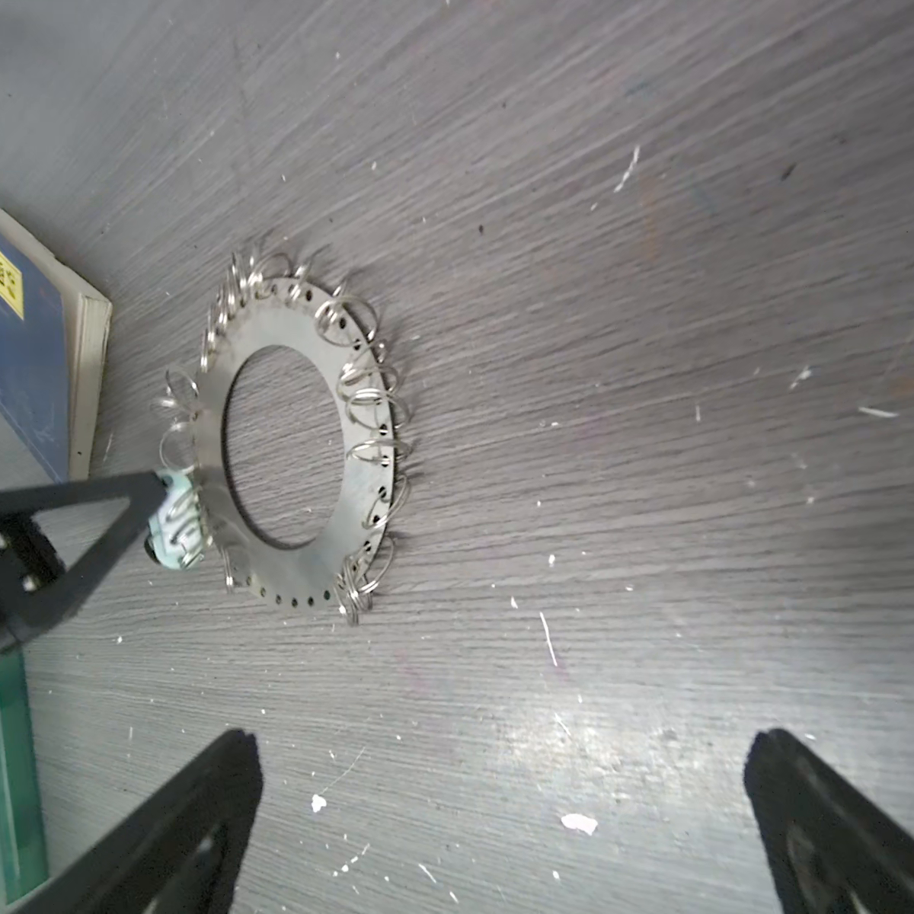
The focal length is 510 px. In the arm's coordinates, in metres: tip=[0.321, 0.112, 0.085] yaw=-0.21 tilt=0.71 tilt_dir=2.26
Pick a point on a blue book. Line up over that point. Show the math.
Blue book: pixel (20, 340)
Going straight down, the gripper lands at: (634, 632)
Offset right in the picture: about -0.414 m
Offset up in the picture: about 0.116 m
Picture right, in the arm's axes = (cos(yaw), sin(yaw)) = (cos(-0.21), sin(-0.21)) = (0.978, -0.208)
Picture up, in the arm's axes = (-sin(yaw), cos(yaw)) = (0.208, 0.978)
Move = offset right * picture right + offset up * picture up = -0.414 * (0.978, -0.208) + 0.116 * (0.208, 0.978) = (-0.381, 0.200) m
New position = tip + move = (0.321, 0.112) + (-0.381, 0.200) = (-0.060, 0.312) m
Length of the move = sqrt((-0.381)^2 + 0.200^2) = 0.430 m
Lined up before the move (within 0.02 m)? 0.430 >= 0.02, so no
